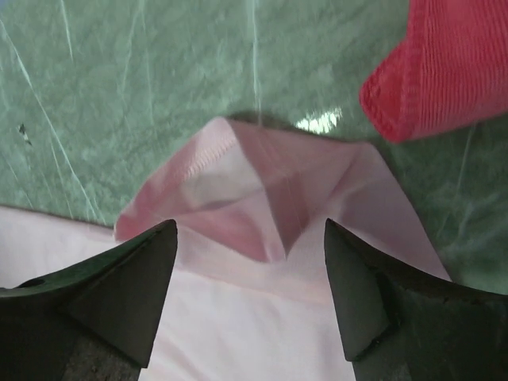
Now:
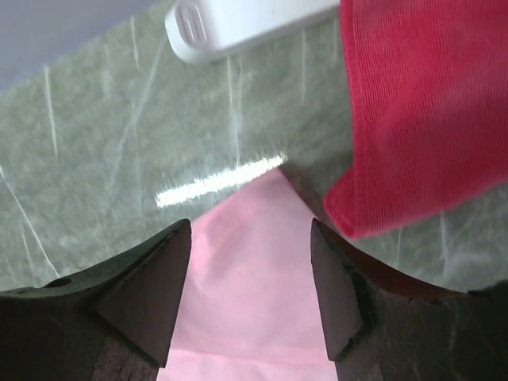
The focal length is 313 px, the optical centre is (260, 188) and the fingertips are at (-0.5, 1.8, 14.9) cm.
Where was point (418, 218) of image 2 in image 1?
[502, 111]
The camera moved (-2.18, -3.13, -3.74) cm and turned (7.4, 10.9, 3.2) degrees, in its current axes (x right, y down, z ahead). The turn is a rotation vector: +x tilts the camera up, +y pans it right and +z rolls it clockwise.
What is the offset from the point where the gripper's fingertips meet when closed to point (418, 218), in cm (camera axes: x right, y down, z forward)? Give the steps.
In image 1: (502, 111)
Lens distortion: small
With the camera's turn undone = (502, 111) rotated by (-7.4, -10.9, -3.2) degrees = (411, 149)
Parallax in y = 149 − 218 = -69 px
Pixels from centre = 149 − 188 = -39 px
Depth = (focal length × move down − pixels from centre × move ahead) ÷ parallax = (313 × (-3.13) − (-39) × (-3.74)) ÷ (-69) = (-979.69 − 145.86) ÷ (-69) = -1125.55 ÷ (-69) = 16.3 cm
Right of the camera = (x − centre x) × depth ÷ focal length = (418 − 260) × 16.3 ÷ 313 = 8.2 cm
Down from the camera = (y − centre y) × depth ÷ focal length = (218 − 188) × 16.3 ÷ 313 = 1.6 cm
Offset = (right, down, depth) − fingertips = (8.2, 1.6, 16.3) − (-0.5, 1.8, 14.9) = (8.7, -0.2, 1.4) cm
Between the fingers? no
